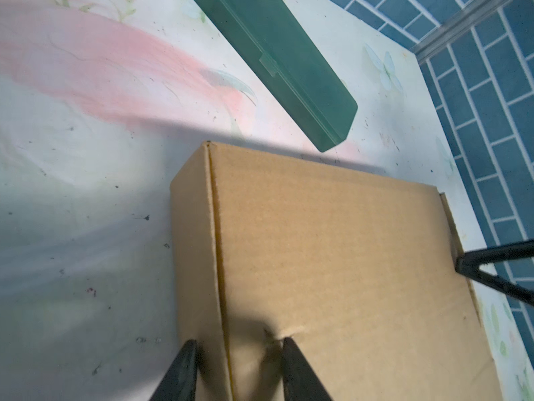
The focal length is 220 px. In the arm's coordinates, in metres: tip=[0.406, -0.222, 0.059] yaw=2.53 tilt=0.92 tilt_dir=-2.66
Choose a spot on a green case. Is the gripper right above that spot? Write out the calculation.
Green case: at (258, 25)
Where the gripper would land: (235, 349)
Error right in the image ≈ 0.035 m
Error up in the image ≈ 0.229 m
Image right, in the arm's axes = (cos(yaw), sin(yaw)) = (cos(2.53), sin(2.53)) = (-0.819, 0.574)
Image up, in the arm's axes = (-sin(yaw), cos(yaw)) = (-0.574, -0.819)
Move = error right * image right + error up * image up = 0.035 * (-0.819, 0.574) + 0.229 * (-0.574, -0.819) = (-0.160, -0.167) m
Goal = tip + move = (0.406, -0.222) + (-0.160, -0.167) = (0.246, -0.389) m
Distance to move = sqrt((-0.160)^2 + (-0.167)^2) = 0.231 m
Lined up (within 0.02 m)? 0.231 >= 0.02, so no
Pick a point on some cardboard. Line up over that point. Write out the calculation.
Cardboard: at (311, 249)
Where the gripper would land: (235, 349)
Error right in the image ≈ 0.043 m
Error up in the image ≈ 0.042 m
Image right, in the arm's axes = (cos(yaw), sin(yaw)) = (cos(2.53), sin(2.53)) = (-0.819, 0.574)
Image up, in the arm's axes = (-sin(yaw), cos(yaw)) = (-0.574, -0.819)
Move = error right * image right + error up * image up = 0.043 * (-0.819, 0.574) + 0.042 * (-0.574, -0.819) = (-0.059, -0.010) m
Goal = tip + move = (0.406, -0.222) + (-0.059, -0.010) = (0.347, -0.232) m
Distance to move = sqrt((-0.059)^2 + (-0.010)^2) = 0.060 m
Lined up before moving (within 0.02 m)? 0.060 >= 0.02, so no
